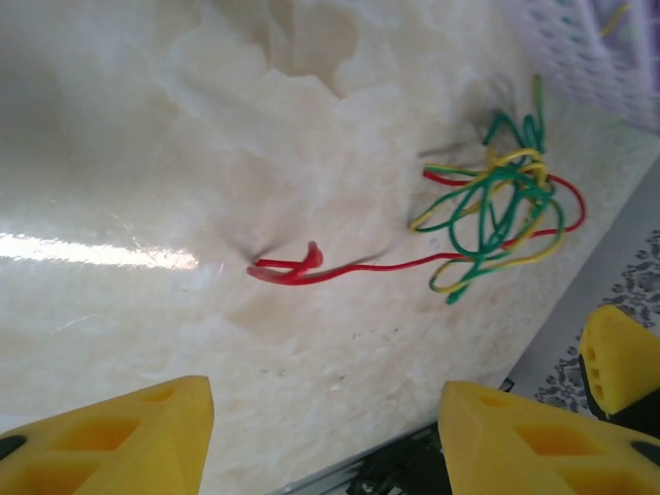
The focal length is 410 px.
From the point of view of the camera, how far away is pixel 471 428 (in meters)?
0.076

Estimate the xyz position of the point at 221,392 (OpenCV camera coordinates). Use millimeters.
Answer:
(-51, 71, 202)

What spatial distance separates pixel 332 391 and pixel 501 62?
22.4 centimetres

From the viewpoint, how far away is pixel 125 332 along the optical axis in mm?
149

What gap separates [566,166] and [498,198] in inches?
4.19

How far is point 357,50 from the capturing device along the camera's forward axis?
0.150 m

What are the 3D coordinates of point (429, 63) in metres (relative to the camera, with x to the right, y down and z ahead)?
(0.047, -0.083, 0.178)

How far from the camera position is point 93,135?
110 mm

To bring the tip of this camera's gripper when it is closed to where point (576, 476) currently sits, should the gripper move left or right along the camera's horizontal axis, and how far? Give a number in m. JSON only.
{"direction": "right", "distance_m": 0.036}

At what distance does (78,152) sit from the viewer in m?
0.110

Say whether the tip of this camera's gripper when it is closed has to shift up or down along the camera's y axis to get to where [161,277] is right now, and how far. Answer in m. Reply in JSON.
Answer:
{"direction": "up", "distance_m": 0.024}

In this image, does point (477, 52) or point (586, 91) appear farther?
point (586, 91)

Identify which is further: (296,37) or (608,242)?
(608,242)

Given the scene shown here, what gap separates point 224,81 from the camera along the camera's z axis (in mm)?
126

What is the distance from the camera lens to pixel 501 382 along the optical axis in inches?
24.72

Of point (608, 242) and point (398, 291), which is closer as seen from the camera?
point (398, 291)

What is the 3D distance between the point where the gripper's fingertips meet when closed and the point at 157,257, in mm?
83

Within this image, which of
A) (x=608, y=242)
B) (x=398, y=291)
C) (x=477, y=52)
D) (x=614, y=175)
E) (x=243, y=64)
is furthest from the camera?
(x=608, y=242)

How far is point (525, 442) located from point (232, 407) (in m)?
0.176

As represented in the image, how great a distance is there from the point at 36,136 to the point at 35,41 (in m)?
0.022

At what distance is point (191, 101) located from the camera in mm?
122

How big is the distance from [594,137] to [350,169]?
0.946ft

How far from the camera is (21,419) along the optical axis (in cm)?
13.9

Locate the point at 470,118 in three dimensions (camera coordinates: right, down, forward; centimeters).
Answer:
(8.0, -7.2, 21.9)

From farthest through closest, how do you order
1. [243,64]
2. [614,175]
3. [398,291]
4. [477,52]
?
1. [614,175]
2. [398,291]
3. [477,52]
4. [243,64]

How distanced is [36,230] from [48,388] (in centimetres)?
6.2

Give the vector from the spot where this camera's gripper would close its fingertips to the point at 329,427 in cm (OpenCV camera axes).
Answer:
(0.4, 9.9, 21.2)
